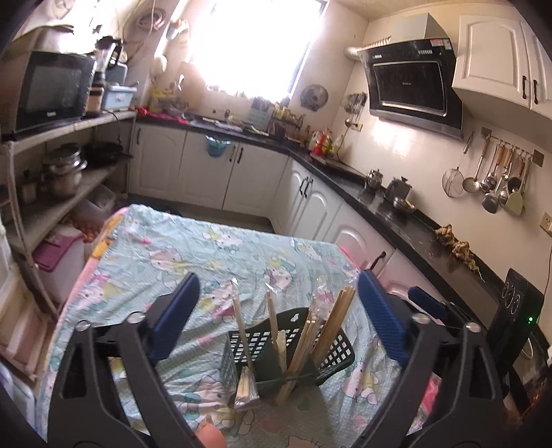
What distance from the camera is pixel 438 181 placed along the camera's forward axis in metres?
0.94

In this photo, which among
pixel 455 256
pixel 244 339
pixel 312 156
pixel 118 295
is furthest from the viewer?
pixel 312 156

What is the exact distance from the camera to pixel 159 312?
75mm

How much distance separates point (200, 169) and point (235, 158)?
27.8 centimetres

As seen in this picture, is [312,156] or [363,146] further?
[363,146]

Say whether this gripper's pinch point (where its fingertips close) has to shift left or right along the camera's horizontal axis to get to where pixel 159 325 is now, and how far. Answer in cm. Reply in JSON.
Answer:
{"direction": "left", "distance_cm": 4.6}

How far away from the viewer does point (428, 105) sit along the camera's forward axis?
0.89 meters

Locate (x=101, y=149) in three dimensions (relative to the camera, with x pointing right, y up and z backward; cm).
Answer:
(-116.8, 47.0, -100.9)

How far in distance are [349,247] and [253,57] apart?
6.458 ft

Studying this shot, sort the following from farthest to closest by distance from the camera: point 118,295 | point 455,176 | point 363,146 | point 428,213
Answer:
point 363,146 → point 428,213 → point 455,176 → point 118,295

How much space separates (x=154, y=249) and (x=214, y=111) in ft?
5.72

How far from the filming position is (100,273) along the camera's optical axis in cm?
31.8

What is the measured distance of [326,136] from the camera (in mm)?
1776

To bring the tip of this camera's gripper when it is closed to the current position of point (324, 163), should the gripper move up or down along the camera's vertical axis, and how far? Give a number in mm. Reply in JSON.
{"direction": "up", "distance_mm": 380}

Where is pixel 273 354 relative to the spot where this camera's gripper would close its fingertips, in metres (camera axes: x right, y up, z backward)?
(-0.003, -0.142, -0.108)

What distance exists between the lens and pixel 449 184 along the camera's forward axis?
0.85 m

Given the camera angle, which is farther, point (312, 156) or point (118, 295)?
point (312, 156)

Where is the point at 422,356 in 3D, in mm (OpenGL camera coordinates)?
(49, -46, -48)

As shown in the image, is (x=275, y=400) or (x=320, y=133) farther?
(x=320, y=133)

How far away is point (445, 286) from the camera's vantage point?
0.42m

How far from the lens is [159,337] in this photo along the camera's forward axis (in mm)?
66

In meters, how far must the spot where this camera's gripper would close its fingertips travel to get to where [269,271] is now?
0.41

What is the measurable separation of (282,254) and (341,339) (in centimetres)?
35.5

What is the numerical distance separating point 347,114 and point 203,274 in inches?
79.65

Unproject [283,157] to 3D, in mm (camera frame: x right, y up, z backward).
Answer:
(60, 486, -1617)

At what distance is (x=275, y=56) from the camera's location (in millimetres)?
1686

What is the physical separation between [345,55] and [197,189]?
207.7 centimetres
